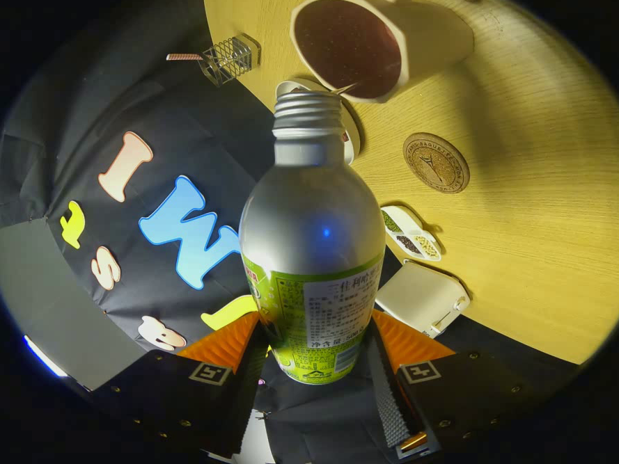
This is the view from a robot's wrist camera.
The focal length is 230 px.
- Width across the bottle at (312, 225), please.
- 56 mm, roughly.
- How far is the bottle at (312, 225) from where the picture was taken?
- The depth is 74 mm.
